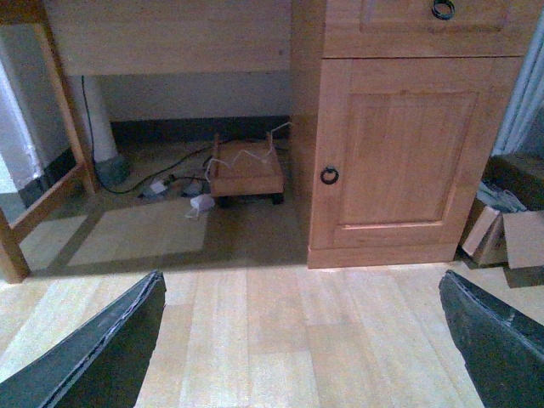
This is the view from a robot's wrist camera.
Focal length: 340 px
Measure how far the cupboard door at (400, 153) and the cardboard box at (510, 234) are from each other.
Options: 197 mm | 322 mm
322 mm
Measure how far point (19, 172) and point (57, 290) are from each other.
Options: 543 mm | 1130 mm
543 mm
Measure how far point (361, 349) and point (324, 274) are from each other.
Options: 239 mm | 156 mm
239 mm
